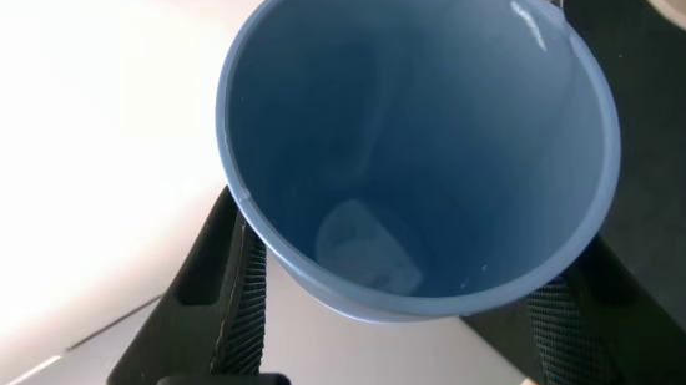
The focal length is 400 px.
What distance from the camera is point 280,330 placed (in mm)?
543

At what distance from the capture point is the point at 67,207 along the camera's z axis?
448 millimetres

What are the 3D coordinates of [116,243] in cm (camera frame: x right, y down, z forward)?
(-28.4, 6.5, 50.9)

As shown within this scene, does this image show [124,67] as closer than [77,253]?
Yes

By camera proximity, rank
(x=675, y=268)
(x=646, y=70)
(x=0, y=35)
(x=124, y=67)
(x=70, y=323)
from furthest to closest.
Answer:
(x=70, y=323)
(x=124, y=67)
(x=0, y=35)
(x=675, y=268)
(x=646, y=70)

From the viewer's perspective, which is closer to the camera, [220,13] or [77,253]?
[220,13]

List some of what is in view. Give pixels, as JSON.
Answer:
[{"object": "blue cup", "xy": [415, 152]}]

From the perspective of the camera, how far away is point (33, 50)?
0.341m

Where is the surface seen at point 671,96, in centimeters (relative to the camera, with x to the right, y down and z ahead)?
(17.8, -5.2, 21.2)

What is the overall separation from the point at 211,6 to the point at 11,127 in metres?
0.214

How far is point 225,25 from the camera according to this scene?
41.7 cm

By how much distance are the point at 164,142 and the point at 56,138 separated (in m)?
0.099

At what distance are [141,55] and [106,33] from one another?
0.034 metres

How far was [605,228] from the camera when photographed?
0.924 feet

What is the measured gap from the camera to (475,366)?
1.547 feet

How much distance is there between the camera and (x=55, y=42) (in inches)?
13.62

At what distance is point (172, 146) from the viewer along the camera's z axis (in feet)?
1.528

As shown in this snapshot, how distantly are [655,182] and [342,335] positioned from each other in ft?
1.278
